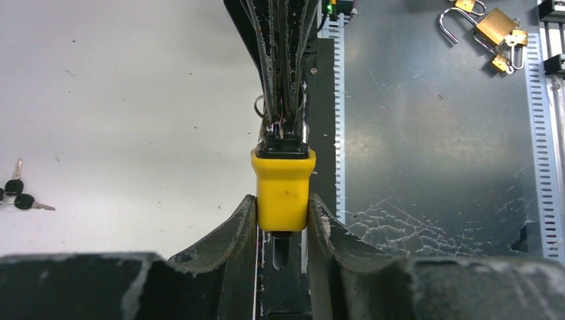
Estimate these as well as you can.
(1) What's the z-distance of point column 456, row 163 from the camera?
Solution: It's 48.2 cm away.
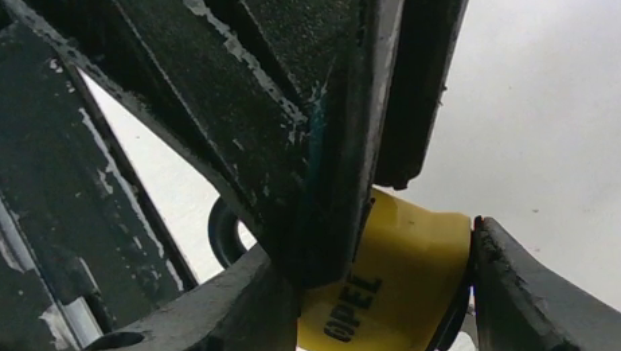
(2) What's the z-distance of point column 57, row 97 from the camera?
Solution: It's 34.2 cm away.
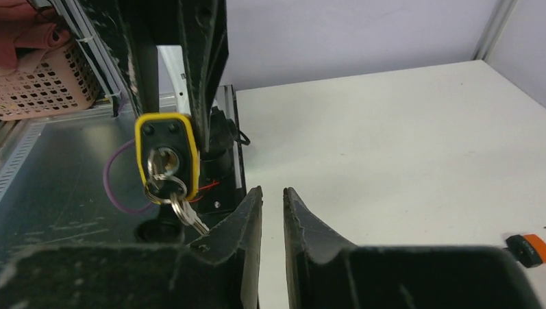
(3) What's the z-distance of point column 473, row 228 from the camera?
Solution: It's 47.3 cm away.
